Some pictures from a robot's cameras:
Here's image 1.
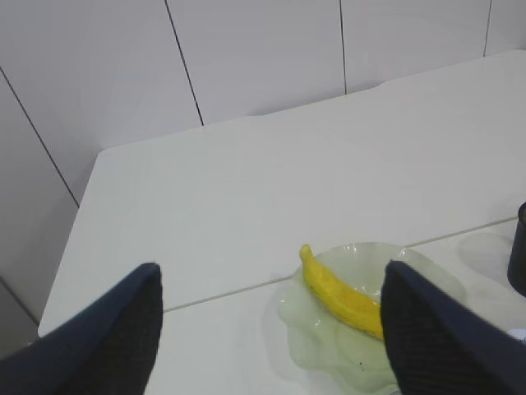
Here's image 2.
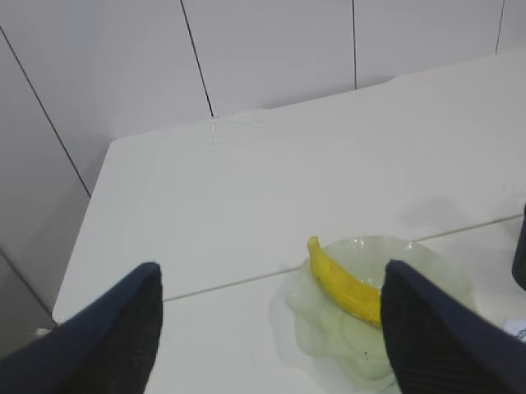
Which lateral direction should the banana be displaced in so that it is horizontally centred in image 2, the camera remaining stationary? left
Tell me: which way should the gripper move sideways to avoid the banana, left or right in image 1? left
